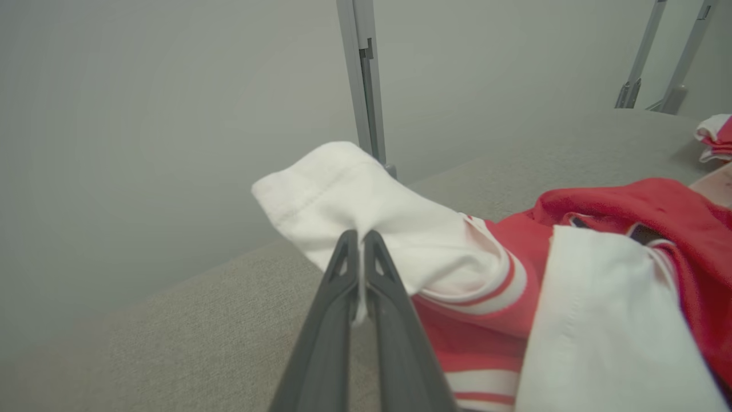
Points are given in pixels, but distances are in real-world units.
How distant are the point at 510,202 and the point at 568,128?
254 mm

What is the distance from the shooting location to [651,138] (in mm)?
359

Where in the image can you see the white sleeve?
(366, 194)

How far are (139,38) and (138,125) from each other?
120mm

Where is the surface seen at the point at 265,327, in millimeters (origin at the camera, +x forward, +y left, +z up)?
(219, 79, -85)

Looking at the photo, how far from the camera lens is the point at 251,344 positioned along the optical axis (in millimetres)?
208

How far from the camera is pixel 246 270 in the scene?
11.28 inches

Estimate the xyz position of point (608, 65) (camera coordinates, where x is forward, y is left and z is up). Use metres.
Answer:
(0.839, -0.762, 0.481)

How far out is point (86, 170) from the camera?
0.408 metres

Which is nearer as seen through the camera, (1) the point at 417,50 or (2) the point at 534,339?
(2) the point at 534,339

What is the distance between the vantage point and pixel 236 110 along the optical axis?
461 mm

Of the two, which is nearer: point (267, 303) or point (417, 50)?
point (267, 303)

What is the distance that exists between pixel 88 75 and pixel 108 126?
6.9 cm

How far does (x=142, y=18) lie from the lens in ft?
1.159

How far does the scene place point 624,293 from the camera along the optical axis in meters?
0.109

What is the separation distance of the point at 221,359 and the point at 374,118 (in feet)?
1.710

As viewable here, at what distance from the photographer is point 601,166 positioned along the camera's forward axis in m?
0.318

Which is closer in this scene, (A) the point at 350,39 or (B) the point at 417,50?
(A) the point at 350,39
